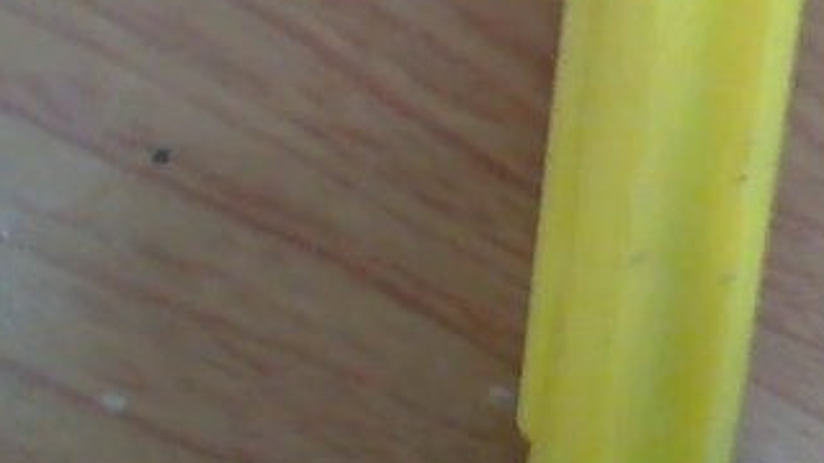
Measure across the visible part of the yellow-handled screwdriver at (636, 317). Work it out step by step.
Real span: about 1.8 cm
Endpoints: (532, 304), (749, 333)
Span in the image = sqrt((749 - 532)^2 + (333 - 304)^2) = 219 px
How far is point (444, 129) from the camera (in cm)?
8.8
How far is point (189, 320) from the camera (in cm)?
8.7
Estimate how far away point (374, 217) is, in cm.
8.8
